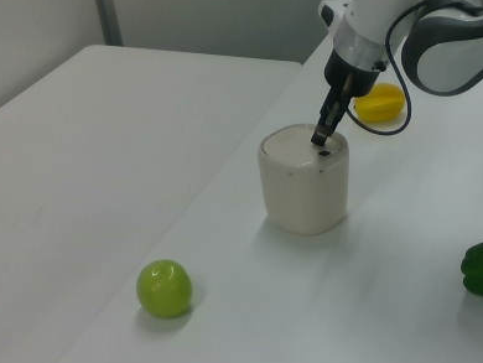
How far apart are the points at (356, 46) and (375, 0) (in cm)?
7.2
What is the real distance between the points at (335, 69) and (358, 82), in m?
0.037
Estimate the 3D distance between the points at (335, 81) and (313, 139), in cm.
13.2
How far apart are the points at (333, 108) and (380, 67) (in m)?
0.098
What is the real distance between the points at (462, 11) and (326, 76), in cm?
23.2
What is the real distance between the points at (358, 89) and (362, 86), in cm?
0.8
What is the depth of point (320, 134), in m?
1.161
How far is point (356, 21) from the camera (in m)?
0.987
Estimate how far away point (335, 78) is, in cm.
106.0
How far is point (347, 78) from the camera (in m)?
1.049
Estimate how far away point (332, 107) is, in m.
1.085
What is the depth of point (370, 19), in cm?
97.3
